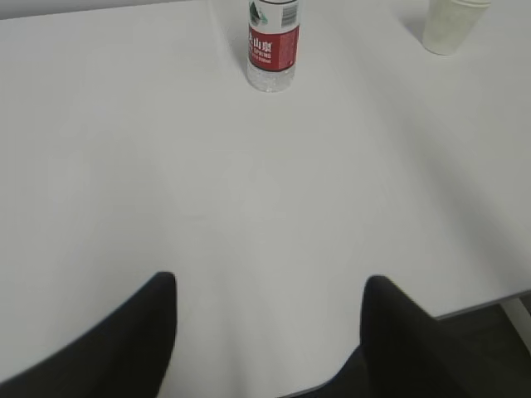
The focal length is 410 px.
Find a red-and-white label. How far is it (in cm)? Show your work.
Location: (273, 41)
Opposite edges: (250, 35), (298, 35)
Span in pixels = 298 - 250 = 48 px
Real span ~ 4.7 cm
Depth = focal length * real span / span in pixels = 410 * 4.7 / 48 = 40.1 cm
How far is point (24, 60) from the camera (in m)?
0.48
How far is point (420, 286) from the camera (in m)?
0.31
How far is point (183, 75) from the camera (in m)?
0.47
